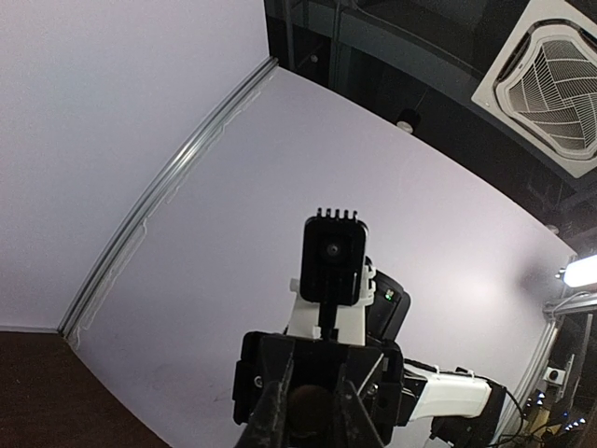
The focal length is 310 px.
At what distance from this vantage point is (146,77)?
20.23 inches

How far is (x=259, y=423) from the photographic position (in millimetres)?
68

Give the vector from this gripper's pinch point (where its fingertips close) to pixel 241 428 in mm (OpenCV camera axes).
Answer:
(-143, 366, 482)

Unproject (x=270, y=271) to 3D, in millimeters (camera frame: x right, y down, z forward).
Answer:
(-78, 83, 675)

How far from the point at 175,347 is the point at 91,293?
0.264m

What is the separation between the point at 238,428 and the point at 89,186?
594 mm

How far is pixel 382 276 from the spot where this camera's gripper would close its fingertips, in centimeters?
17.4

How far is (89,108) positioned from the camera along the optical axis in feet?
1.419

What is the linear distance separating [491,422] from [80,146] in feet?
2.665

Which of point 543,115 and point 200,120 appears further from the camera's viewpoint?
point 543,115

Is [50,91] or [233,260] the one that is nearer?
[50,91]

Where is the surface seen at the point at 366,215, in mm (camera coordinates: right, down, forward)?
(134, -40, 707)

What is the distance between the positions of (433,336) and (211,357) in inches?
19.13

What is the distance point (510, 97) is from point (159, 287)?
209.3cm

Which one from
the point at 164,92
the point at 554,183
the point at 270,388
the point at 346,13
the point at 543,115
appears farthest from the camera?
the point at 554,183

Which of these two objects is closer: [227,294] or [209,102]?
[227,294]

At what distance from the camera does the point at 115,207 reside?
24.92 inches

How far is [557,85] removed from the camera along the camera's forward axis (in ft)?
4.067

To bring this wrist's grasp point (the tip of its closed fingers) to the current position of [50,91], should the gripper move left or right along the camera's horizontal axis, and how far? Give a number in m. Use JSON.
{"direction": "left", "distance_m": 0.400}

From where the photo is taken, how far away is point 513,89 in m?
1.492

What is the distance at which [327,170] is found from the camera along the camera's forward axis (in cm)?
74.0

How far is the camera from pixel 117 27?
1.254ft

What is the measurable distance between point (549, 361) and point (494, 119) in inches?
79.04

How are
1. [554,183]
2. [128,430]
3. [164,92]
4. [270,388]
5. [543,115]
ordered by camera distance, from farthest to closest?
[554,183], [543,115], [164,92], [128,430], [270,388]

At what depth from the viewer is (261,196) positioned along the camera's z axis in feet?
2.377

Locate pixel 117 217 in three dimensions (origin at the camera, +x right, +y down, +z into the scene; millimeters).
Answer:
(-451, -38, 653)

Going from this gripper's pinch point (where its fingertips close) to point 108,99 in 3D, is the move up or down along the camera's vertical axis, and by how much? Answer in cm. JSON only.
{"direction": "up", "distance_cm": 29.7}
